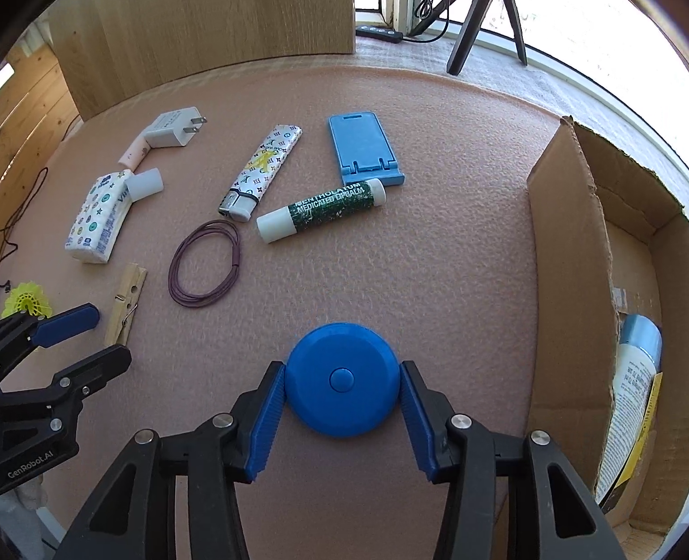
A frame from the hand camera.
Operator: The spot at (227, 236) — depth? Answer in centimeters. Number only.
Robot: 15.3
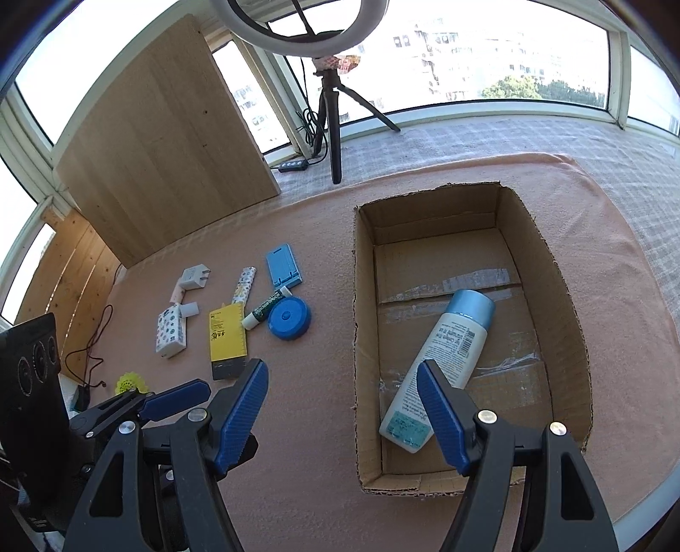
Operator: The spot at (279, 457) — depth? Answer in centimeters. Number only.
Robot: 21.8
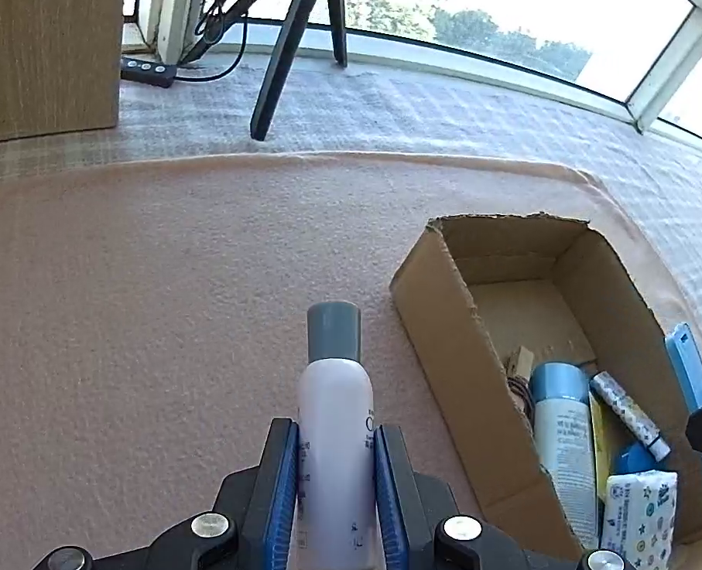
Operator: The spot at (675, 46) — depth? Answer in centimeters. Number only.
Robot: 69.1
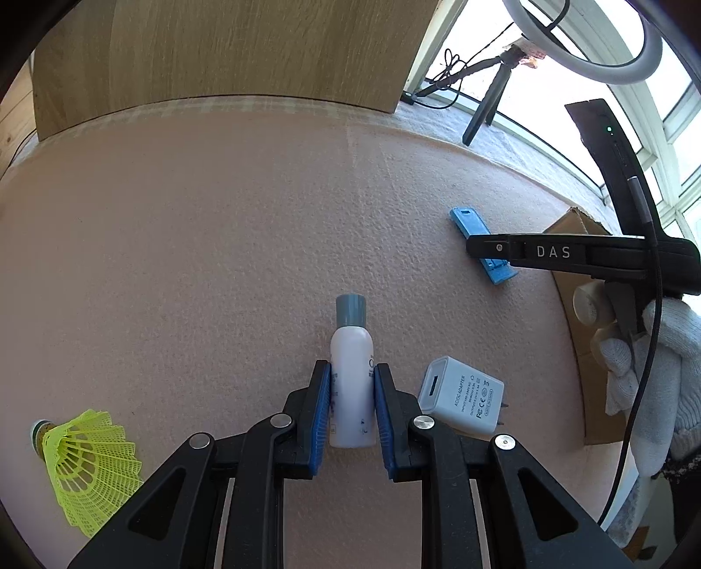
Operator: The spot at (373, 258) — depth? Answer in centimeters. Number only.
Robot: 17.7
